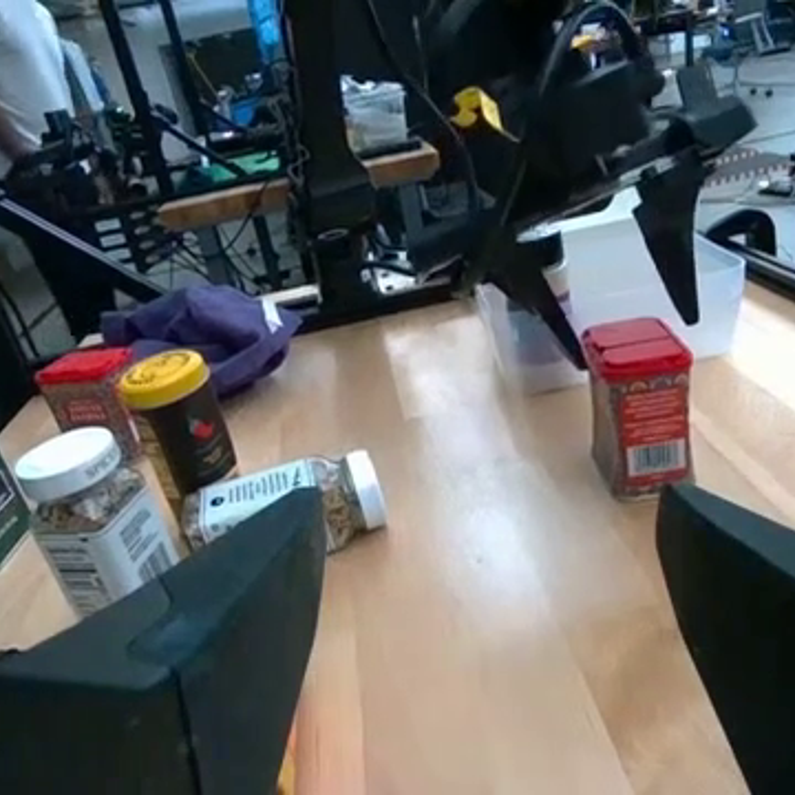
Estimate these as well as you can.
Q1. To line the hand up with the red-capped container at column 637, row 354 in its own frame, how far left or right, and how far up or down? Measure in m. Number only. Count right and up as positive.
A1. 0.101, -0.059

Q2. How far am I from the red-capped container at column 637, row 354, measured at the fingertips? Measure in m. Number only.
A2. 0.290

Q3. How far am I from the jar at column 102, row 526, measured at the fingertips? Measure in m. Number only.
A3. 0.284

